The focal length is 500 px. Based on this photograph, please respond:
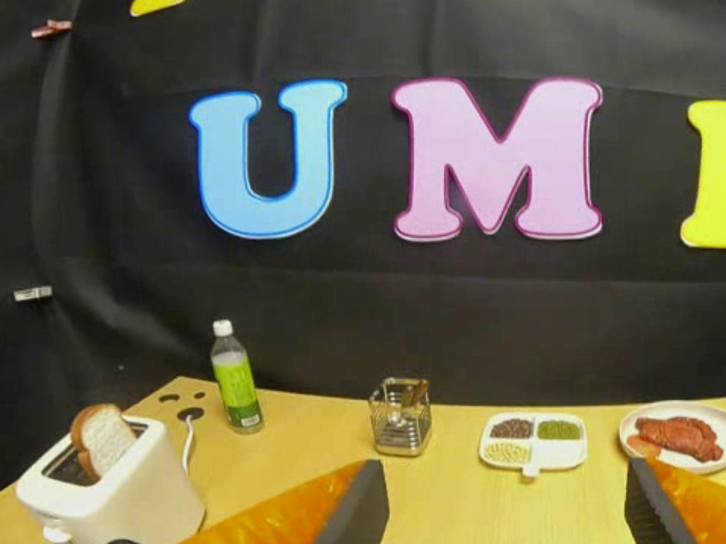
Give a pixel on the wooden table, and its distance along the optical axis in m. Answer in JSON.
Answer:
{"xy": [473, 520], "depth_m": 0.525}

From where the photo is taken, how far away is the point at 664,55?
2.197ft

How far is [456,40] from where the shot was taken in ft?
2.55

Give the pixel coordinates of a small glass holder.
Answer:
[400,415]

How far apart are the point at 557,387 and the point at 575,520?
39.4 cm

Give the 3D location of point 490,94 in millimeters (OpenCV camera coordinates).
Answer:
(200, -348, 777)

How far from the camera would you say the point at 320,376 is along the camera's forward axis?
38.87 inches

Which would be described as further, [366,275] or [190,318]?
[190,318]

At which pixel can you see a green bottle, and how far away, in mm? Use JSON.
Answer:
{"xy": [234, 376], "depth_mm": 795}

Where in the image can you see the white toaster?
(112,491)

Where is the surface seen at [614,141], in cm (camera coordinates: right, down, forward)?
(41.0, -25.7, 73.0)

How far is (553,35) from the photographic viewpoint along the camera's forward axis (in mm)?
723

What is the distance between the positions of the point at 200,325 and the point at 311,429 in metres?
0.39

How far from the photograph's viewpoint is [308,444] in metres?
0.77

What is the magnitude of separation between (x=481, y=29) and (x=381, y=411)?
2.441 feet

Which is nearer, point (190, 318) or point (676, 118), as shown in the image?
point (676, 118)

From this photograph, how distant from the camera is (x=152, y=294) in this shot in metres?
1.08

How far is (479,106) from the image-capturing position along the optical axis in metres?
0.79

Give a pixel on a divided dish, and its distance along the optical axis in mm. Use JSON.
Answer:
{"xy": [534, 441], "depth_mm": 663}

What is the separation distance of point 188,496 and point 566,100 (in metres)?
0.88

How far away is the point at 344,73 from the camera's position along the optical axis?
84.9cm
